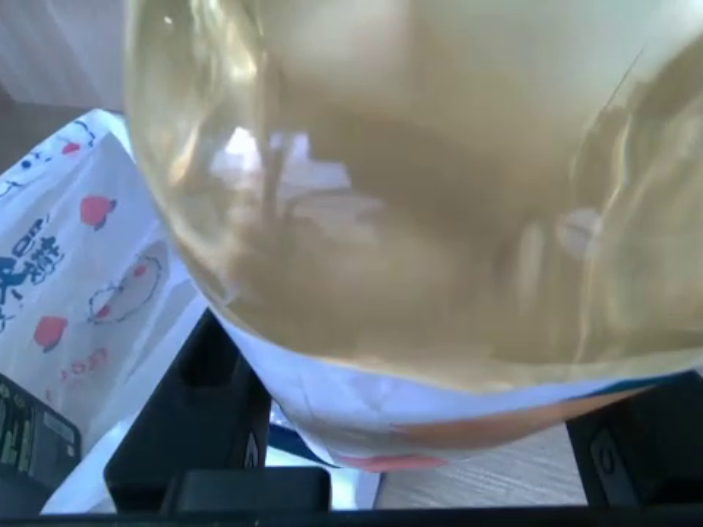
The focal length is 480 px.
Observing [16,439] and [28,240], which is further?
[28,240]

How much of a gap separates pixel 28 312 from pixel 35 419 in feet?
0.368

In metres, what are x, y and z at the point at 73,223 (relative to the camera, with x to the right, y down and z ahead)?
(-0.217, -0.032, 0.378)

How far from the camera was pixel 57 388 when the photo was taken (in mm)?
356

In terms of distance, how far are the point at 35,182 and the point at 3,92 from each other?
456 mm

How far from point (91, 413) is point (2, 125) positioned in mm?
550

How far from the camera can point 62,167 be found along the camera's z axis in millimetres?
364

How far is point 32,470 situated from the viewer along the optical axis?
270mm

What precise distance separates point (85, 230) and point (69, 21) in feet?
1.154

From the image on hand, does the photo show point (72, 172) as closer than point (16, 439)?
No

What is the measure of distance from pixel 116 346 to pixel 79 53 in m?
0.435

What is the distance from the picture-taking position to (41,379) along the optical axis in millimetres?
358

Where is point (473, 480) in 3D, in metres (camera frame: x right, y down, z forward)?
(0.073, 0.129, 0.281)

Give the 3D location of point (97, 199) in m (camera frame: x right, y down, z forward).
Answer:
(-0.204, -0.051, 0.389)

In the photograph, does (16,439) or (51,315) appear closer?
(16,439)

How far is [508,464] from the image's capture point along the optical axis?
28.4 centimetres

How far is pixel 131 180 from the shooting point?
1.332 feet

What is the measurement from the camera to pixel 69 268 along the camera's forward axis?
15.08 inches

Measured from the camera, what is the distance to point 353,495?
23.3 cm

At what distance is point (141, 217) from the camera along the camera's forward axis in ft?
1.375

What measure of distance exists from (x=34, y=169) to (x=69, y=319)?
120 millimetres
